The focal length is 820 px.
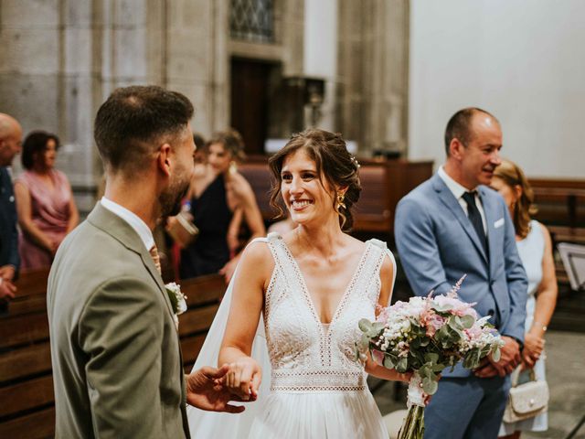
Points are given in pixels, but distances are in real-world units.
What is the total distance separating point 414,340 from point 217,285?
275cm

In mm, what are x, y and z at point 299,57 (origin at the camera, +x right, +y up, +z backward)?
(116, 2753, -13883)

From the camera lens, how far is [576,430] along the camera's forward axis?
5.15m

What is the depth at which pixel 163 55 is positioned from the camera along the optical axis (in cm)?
920

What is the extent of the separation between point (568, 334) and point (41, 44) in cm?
631

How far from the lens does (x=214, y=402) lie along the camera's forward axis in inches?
90.2

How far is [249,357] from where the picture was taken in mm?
2510

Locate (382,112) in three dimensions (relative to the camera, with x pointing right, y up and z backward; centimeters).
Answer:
(159, 188, -1446)

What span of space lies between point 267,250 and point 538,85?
977 cm

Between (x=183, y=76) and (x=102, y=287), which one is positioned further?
(x=183, y=76)

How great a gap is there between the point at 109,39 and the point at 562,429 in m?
6.35

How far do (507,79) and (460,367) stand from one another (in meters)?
9.26

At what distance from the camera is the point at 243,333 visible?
261cm

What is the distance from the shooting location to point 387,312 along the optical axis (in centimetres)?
253

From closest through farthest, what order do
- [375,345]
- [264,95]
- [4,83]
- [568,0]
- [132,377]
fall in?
1. [132,377]
2. [375,345]
3. [4,83]
4. [568,0]
5. [264,95]

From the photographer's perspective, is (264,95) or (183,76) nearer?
(183,76)

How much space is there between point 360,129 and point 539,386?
10865 millimetres

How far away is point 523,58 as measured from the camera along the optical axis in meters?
11.7

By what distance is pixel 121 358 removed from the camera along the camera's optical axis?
5.29 ft

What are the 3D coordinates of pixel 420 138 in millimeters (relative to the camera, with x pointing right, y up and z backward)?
(1992, 1264, -12781)

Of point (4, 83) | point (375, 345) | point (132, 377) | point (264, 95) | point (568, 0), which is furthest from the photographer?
point (264, 95)

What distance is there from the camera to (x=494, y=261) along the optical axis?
11.2 ft

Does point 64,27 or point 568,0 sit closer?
point 64,27
